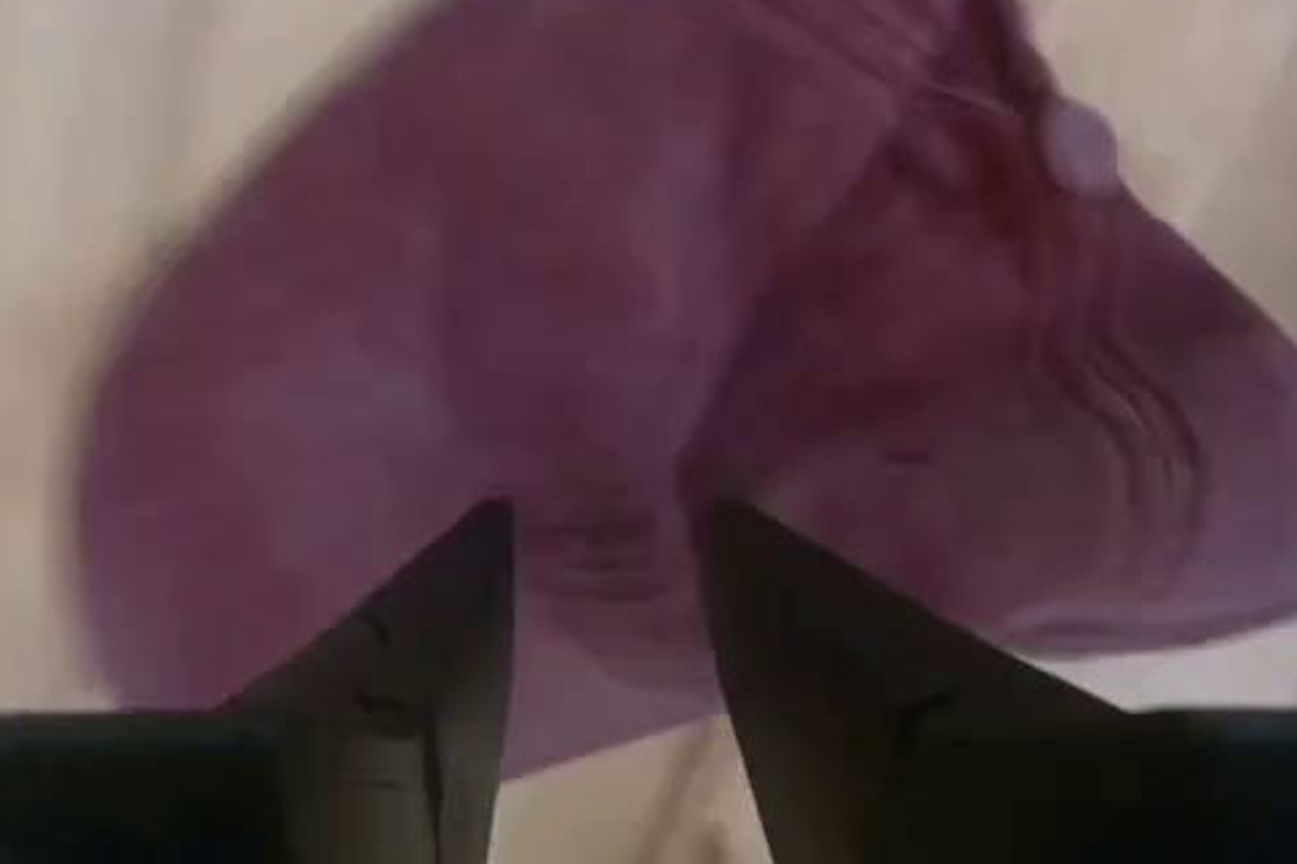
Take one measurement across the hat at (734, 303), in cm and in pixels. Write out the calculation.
Physical span: about 19.3 cm
Edge pixels: (88, 430), (1159, 221)
Span in pixels = sqrt((1159 - 88)^2 + (430 - 221)^2) = 1091 px
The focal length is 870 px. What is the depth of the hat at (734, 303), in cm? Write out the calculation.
Depth = focal length * physical span / span in pixels = 870 * 19.3 / 1091 = 15.4 cm
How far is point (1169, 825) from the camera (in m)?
0.04
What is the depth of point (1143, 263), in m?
0.15
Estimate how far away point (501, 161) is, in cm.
14.6
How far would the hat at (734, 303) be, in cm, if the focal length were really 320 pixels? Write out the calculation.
Depth = focal length * physical span / span in pixels = 320 * 19.3 / 1091 = 5.7 cm
